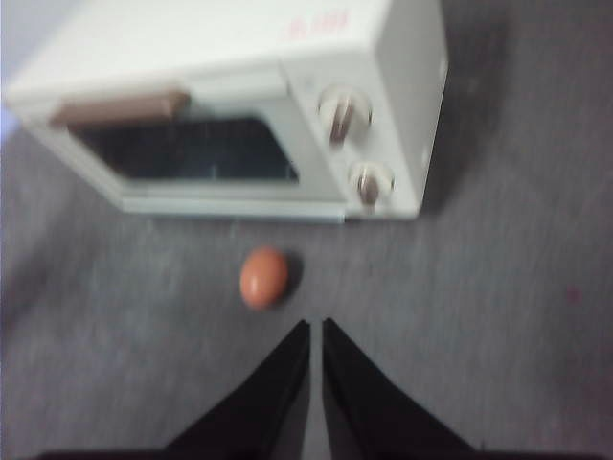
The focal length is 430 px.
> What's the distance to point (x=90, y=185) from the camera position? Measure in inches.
Looks like 24.6 inches.
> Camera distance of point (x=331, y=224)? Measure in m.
Close to 0.437 meters.
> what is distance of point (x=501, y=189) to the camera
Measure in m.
It's about 0.394 meters away.
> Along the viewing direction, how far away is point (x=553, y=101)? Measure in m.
0.430 meters from the camera.
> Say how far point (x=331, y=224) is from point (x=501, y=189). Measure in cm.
They're about 16.1 centimeters apart.
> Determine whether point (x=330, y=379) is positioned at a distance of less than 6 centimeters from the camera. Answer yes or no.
no
